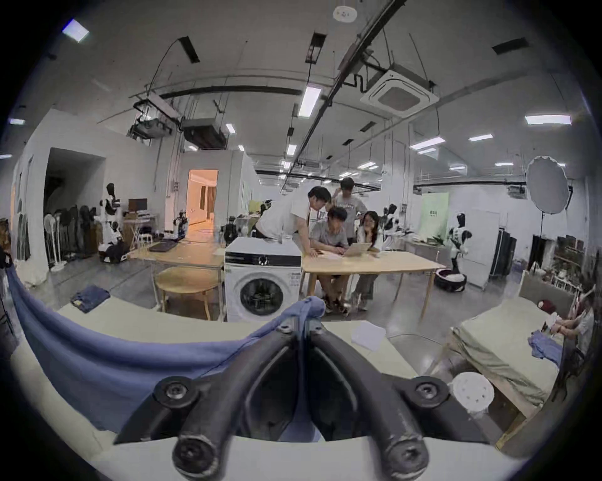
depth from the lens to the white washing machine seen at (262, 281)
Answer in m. 1.325 meters
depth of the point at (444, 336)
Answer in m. 1.431 meters
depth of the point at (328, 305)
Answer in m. 2.029 meters
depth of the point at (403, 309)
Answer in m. 2.116 meters
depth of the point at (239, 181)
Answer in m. 5.661 meters
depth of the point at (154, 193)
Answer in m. 4.391 meters
